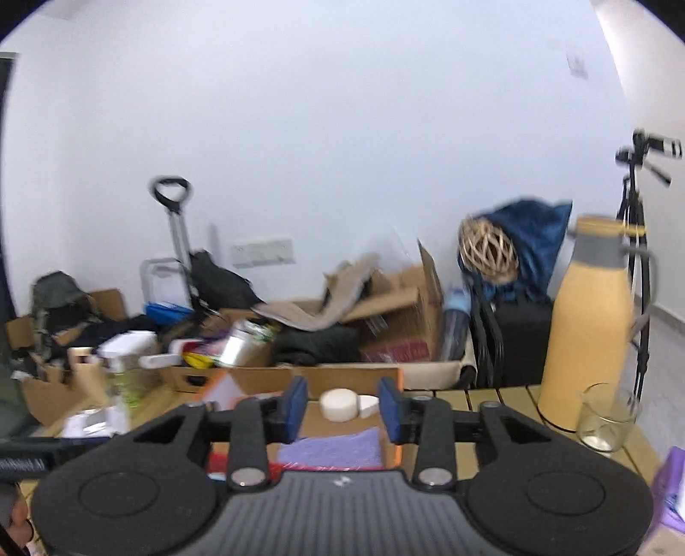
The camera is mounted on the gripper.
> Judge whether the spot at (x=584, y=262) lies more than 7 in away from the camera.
yes
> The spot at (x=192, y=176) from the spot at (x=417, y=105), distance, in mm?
around 875 mm
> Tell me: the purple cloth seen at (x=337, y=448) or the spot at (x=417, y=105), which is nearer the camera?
the purple cloth seen at (x=337, y=448)
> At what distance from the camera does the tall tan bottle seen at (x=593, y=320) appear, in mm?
around 319 mm
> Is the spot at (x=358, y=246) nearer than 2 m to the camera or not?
yes
